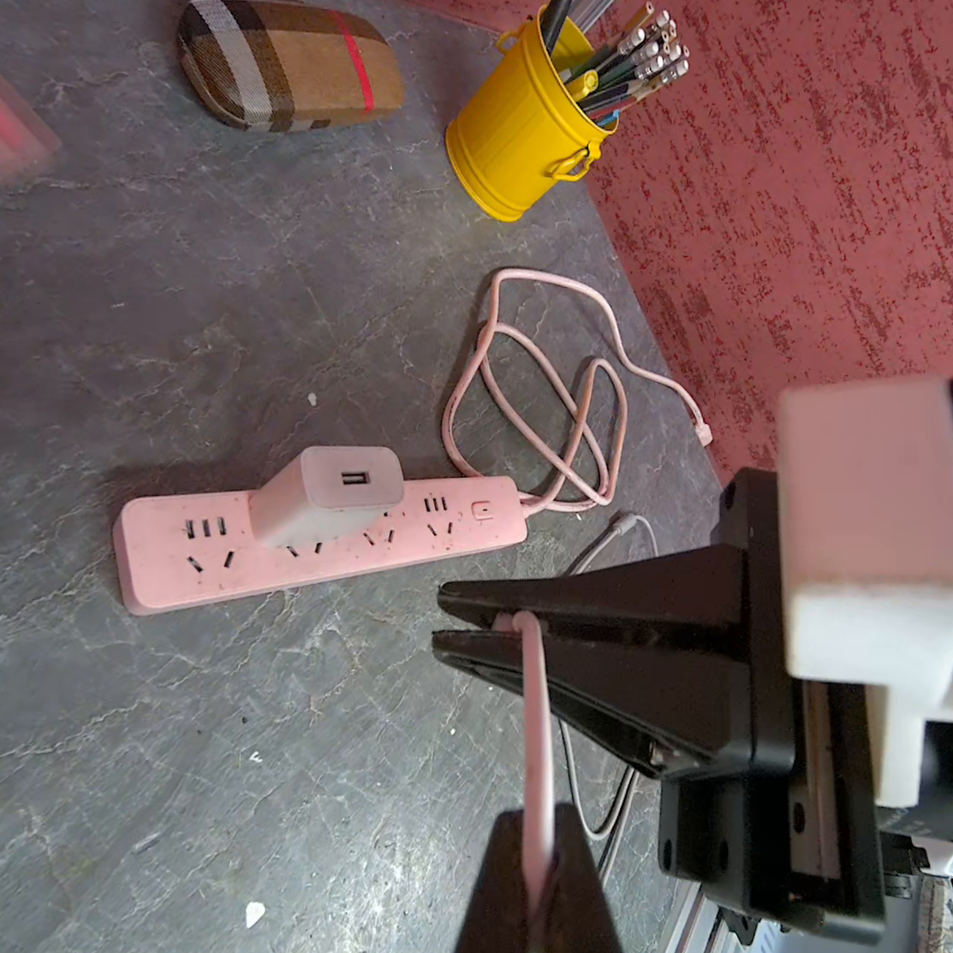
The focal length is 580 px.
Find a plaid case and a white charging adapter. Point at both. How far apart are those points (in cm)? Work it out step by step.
Plaid case: pixel (286, 66), depth ≈ 34.7 cm
White charging adapter: pixel (337, 486), depth ≈ 23.8 cm
Gap across the image ≈ 25.0 cm
Depth gap = 34.7 - 23.8 = 10.9 cm
Distance = √(gap across the image² + depth gap²) = √(25.0² + 10.9²) = 27.3 cm
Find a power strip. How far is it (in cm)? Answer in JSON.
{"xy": [194, 558], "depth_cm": 24.7}
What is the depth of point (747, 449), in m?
0.752
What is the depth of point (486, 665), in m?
0.155
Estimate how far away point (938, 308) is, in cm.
58.9
